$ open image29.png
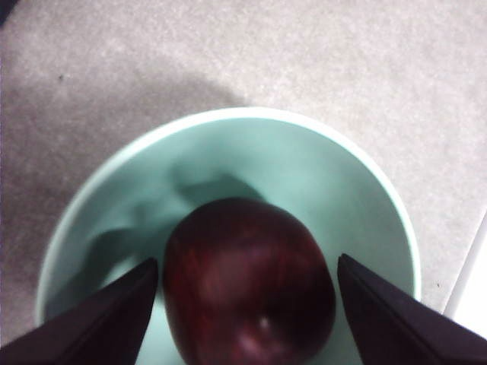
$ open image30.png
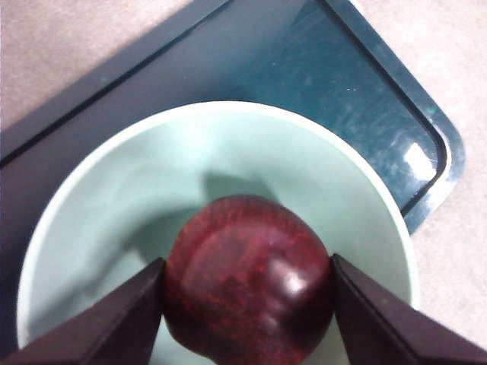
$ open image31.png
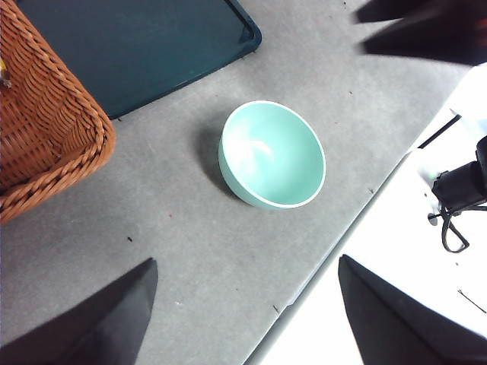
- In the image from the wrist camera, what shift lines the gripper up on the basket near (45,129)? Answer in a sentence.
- To face the basket near (45,129) head-on, the hand should translate 176 mm to the left and 9 mm up.
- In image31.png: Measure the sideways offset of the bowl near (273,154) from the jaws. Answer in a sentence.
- The lateral shift required before the jaws line up with the bowl near (273,154) is 28 mm to the right.
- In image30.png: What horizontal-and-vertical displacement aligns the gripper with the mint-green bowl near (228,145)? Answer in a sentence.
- Depth aside, aligning with the mint-green bowl near (228,145) needs a move of 9 mm to the left and 37 mm up.
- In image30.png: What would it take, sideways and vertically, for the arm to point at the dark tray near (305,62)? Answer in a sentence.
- The planar move that aligns the end effector with the dark tray near (305,62) is 29 mm to the right and 67 mm up.
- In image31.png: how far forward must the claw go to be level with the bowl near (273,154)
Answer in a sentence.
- The forward distance from the fingertips along the gripper's pointing direction to the bowl near (273,154) is 291 mm.
